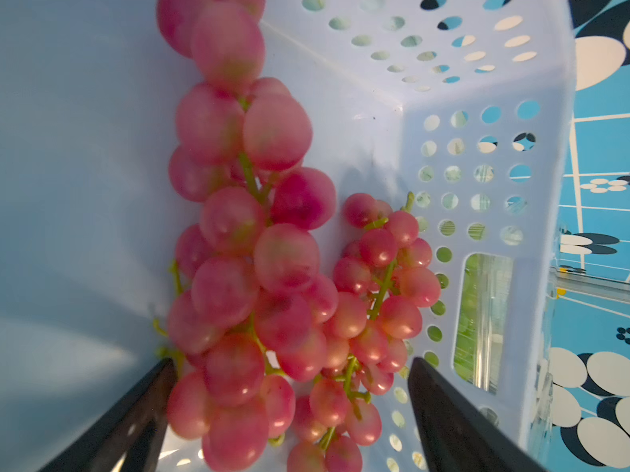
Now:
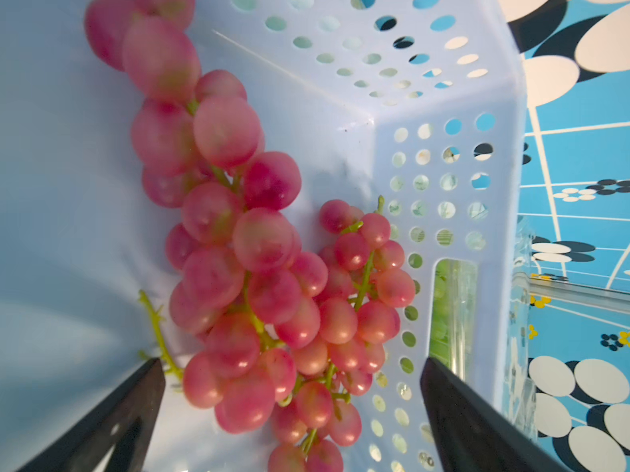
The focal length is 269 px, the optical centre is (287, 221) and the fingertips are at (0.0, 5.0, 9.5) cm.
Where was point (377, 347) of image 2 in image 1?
[400, 344]
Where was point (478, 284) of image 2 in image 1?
[512, 281]
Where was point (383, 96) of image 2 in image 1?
[416, 81]
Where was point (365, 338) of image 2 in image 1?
[389, 332]
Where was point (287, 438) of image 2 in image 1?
[306, 436]
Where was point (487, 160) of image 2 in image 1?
[528, 151]
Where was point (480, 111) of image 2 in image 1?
[522, 98]
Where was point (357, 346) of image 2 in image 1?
[380, 341]
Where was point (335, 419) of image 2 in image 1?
[354, 418]
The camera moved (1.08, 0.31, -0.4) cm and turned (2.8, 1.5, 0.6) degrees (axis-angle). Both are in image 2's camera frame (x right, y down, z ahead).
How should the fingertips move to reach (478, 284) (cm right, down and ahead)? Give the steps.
Same point in image 1: (512, 281)
Lens distortion: small
Corrected for the turn = (512, 281) rotated by (-2.8, -1.5, -0.6) degrees = (504, 291)
Disparity in x = 504 - 478 = 26 px
Pixels from centre = 504 - 287 = 217 px
Depth = (focal length * move right - pixels from centre * move ahead) / disparity = (269 * 1.08 - 217 * (-0.4)) / 26 = (290.52 - (-86.8)) / 26 = 377.32 / 26 = 14.5 cm
Right of the camera ≈ 10.2 cm
Down from the camera ≈ 3.2 cm
Offset = (right, down, depth) - fingertips = (10.2, 3.2, 14.5) - (0.0, 5.0, 9.5) = (10.2, -1.8, 5.0) cm
Between the fingers? no
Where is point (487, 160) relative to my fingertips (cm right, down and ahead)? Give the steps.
Same point in image 1: (528, 151)
Lens distortion: small
Corrected for the turn = (528, 151) rotated by (-2.8, -1.5, -0.6) degrees = (512, 164)
Disparity in x = 512 - 487 = 25 px
Pixels from centre = 512 - 287 = 225 px
Depth = (focal length * move right - pixels from centre * move ahead) / disparity = (269 * 1.08 - 225 * (-0.4)) / 25 = (290.52 - (-90)) / 25 = 380.52 / 25 = 15.2 cm
Right of the camera ≈ 11.3 cm
Down from the camera ≈ -3.2 cm
Offset = (right, down, depth) - fingertips = (11.3, -3.2, 15.2) - (0.0, 5.0, 9.5) = (11.3, -8.2, 5.7) cm
Between the fingers? no
